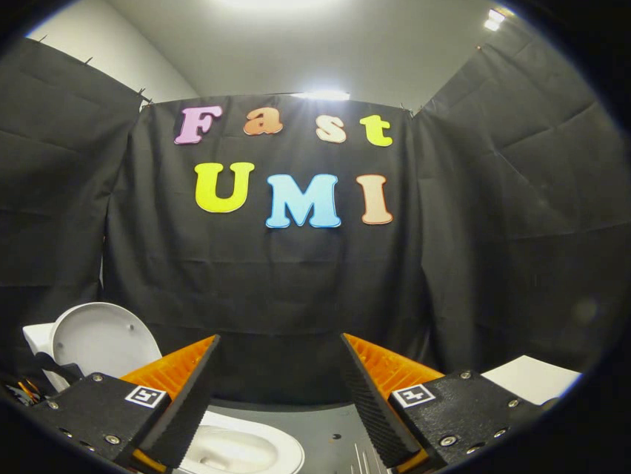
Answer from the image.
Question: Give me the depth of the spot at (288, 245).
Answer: That's 1.080 m.

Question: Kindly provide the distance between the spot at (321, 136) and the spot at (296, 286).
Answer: Just about 0.957 m.

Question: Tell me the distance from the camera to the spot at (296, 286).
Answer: Close to 1.040 m.

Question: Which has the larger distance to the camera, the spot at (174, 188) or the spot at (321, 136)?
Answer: The spot at (321, 136) lies farther out.

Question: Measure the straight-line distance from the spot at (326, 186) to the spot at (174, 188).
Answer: Close to 0.795 m.

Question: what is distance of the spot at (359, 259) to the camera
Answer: Roughly 1.098 m.

